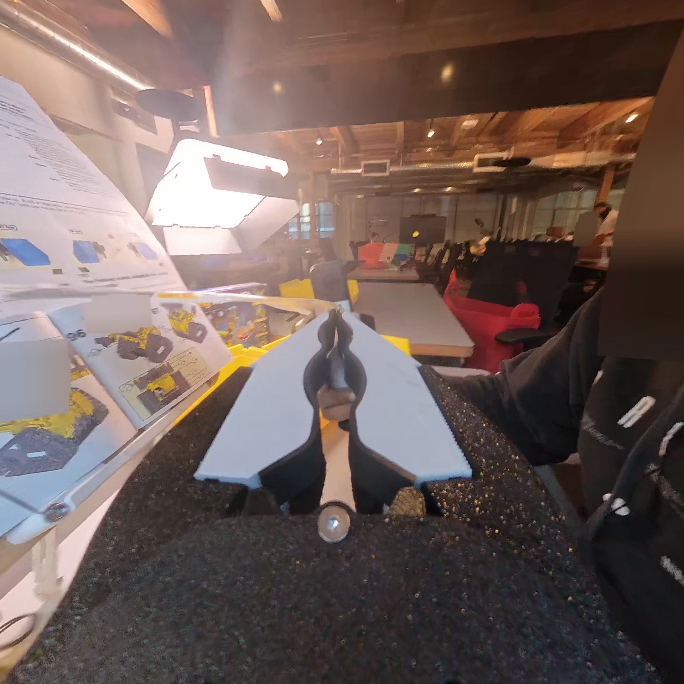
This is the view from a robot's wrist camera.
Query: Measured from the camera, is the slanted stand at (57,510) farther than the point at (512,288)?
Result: no
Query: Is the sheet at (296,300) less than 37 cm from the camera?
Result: yes
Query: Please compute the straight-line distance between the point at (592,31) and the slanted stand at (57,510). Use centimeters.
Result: approx. 479.9 cm
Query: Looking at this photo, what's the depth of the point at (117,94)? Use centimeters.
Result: approx. 361.0 cm
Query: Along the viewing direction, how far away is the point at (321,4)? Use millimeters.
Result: approx. 2942 mm
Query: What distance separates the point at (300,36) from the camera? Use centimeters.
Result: approx. 315.6 cm
